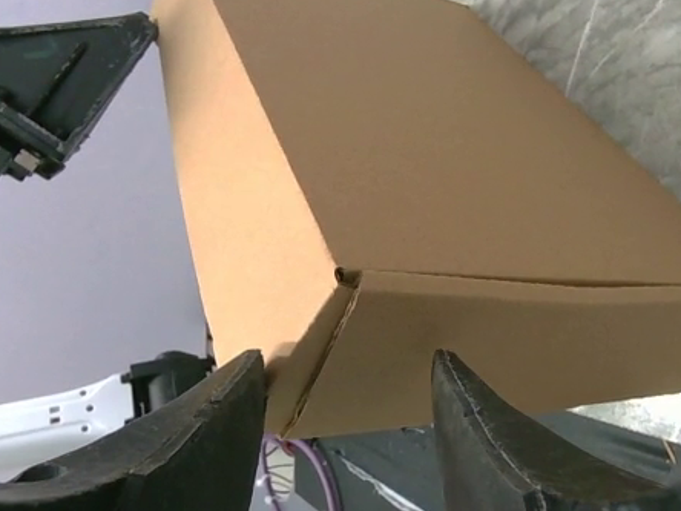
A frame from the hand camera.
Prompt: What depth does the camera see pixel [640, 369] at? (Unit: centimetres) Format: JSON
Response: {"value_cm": 21.1}

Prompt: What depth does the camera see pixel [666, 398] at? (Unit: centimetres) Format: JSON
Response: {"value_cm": 25.1}

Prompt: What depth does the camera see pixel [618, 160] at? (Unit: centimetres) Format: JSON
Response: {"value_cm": 26.1}

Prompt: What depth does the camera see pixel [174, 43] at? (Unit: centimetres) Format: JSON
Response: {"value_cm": 28.0}

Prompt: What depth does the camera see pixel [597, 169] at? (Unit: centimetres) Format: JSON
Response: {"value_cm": 24.2}

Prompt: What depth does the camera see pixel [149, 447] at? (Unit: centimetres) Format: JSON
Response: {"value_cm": 8.5}

